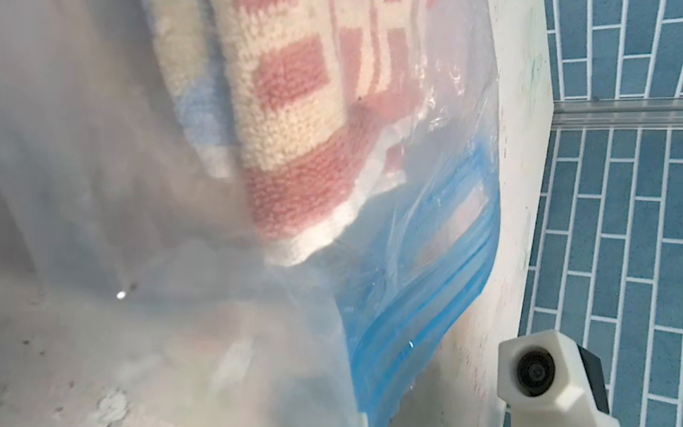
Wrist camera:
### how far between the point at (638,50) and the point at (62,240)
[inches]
30.9

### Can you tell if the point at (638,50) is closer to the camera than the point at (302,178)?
No.

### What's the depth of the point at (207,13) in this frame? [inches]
4.0

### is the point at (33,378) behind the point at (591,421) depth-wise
No.

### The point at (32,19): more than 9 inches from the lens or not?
No.

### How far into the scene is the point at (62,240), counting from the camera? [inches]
4.0

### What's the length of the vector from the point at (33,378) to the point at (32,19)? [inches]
2.6

